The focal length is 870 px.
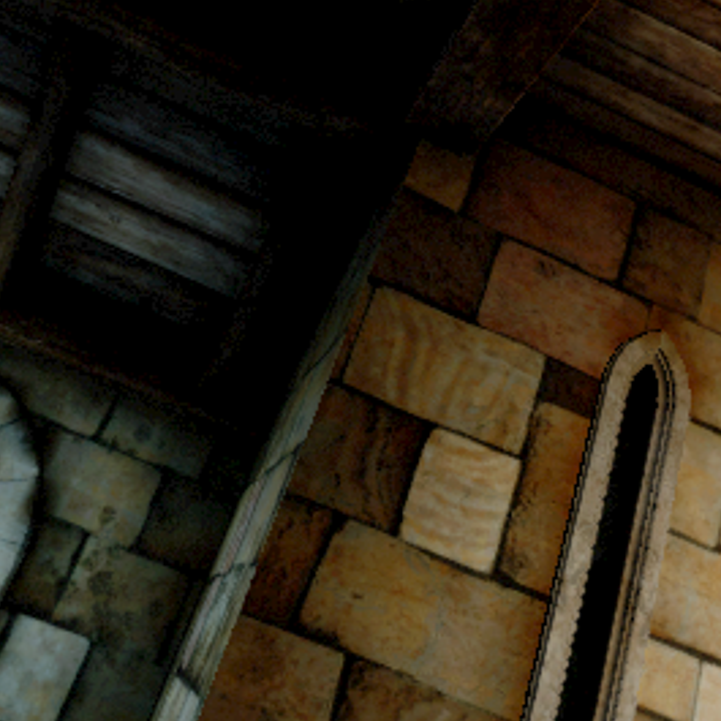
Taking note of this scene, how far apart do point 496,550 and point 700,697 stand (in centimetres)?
91

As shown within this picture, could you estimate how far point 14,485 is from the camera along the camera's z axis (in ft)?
14.9

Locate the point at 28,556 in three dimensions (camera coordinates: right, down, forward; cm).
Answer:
(-164, 93, 450)

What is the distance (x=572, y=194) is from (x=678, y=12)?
916mm

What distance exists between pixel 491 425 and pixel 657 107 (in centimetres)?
149

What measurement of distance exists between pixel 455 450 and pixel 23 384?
2.55m

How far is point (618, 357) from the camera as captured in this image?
3.51 meters

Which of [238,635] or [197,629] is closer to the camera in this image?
[238,635]

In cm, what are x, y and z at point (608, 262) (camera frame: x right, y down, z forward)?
(106, -44, 366)

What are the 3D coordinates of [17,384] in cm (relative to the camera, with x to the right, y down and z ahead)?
(-180, 9, 467)

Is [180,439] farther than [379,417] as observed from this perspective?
Yes

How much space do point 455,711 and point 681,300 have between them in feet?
6.17

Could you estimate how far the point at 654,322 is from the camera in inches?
144

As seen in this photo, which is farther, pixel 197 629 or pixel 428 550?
pixel 197 629

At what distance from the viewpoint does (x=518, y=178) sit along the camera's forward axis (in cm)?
365

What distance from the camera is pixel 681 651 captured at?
3.33 metres

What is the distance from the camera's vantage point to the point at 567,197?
12.1ft

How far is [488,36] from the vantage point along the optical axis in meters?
2.91

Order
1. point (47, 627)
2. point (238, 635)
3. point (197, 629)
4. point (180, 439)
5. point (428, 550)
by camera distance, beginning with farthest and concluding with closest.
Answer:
1. point (180, 439)
2. point (47, 627)
3. point (197, 629)
4. point (428, 550)
5. point (238, 635)

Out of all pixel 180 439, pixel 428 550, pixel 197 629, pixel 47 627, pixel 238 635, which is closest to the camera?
pixel 238 635

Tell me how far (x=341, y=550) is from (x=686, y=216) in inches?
83.9

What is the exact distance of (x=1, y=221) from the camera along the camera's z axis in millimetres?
4212

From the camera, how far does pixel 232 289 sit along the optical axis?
4460 millimetres
